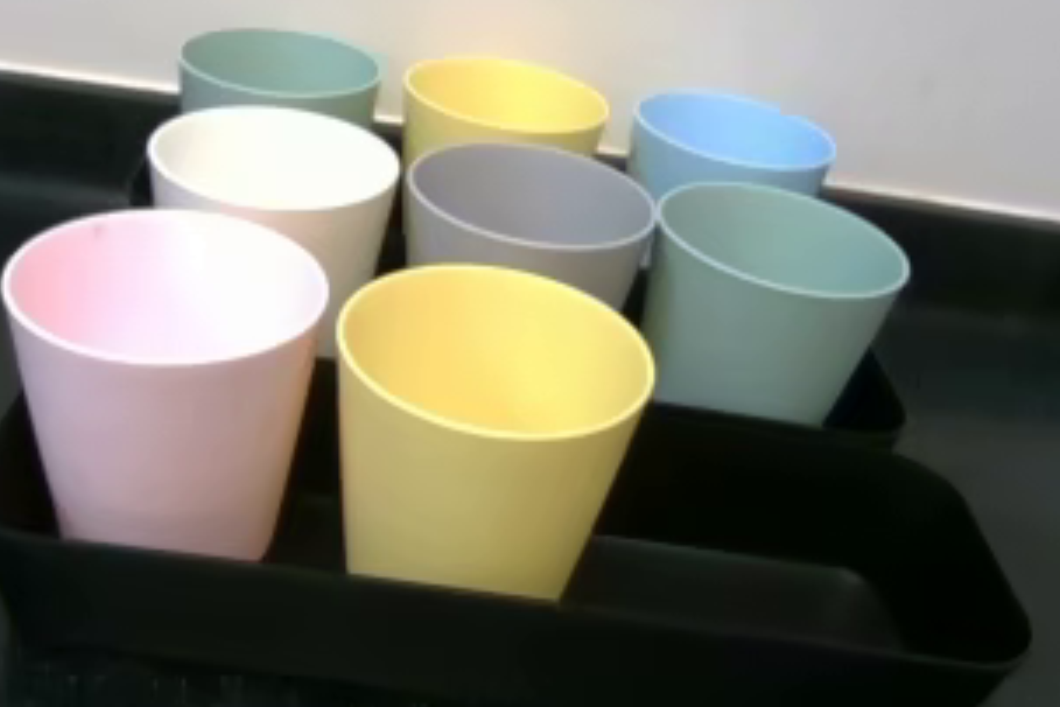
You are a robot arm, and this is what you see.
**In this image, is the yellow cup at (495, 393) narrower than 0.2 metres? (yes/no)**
Yes.

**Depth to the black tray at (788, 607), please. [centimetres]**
Its depth is about 34.6 centimetres.

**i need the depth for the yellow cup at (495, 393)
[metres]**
It's roughly 0.324 metres from the lens.

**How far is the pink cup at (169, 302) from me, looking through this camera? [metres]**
Estimated at 0.312 metres.

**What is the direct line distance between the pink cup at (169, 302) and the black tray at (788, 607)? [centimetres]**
roughly 20.5 centimetres

